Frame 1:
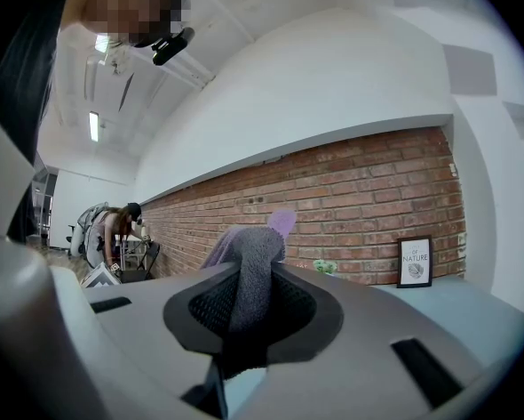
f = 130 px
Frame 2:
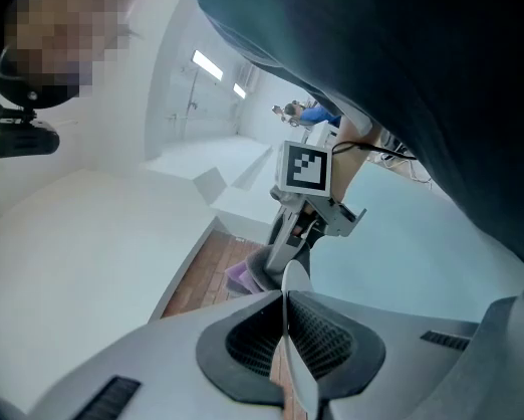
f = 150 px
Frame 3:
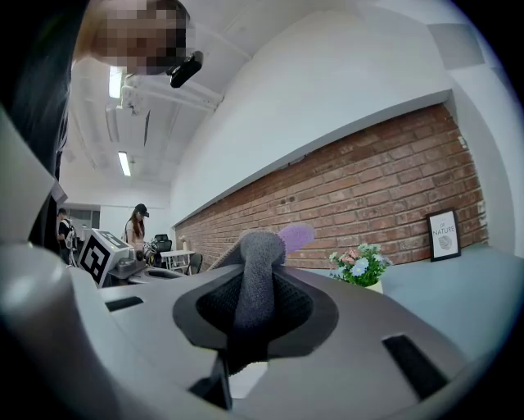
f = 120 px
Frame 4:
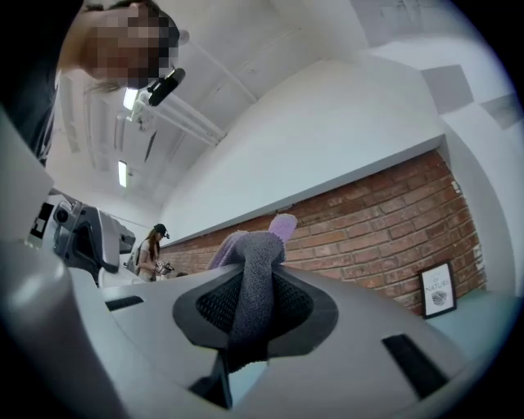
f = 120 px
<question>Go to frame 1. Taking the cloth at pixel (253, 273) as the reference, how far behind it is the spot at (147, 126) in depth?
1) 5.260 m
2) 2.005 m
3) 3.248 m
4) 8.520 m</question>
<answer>2)</answer>
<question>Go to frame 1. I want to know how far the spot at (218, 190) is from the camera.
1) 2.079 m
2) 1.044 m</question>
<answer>2)</answer>
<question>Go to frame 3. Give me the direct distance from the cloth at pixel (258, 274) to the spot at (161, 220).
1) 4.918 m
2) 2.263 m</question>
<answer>1)</answer>
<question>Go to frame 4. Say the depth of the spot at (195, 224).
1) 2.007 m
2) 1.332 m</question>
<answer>2)</answer>
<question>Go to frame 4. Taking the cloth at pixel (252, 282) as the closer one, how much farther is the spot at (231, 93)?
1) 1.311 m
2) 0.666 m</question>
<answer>1)</answer>
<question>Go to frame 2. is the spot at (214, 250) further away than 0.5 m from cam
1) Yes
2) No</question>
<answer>1)</answer>
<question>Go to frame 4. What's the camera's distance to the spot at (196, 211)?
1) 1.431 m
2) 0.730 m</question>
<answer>1)</answer>
